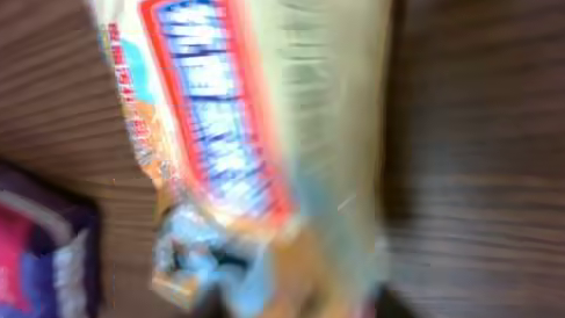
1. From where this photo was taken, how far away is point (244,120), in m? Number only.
0.10
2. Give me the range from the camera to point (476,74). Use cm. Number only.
14
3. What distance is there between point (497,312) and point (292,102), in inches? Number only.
6
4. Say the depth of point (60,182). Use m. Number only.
0.27
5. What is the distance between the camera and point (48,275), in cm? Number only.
23
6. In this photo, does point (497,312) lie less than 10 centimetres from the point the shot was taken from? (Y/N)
N
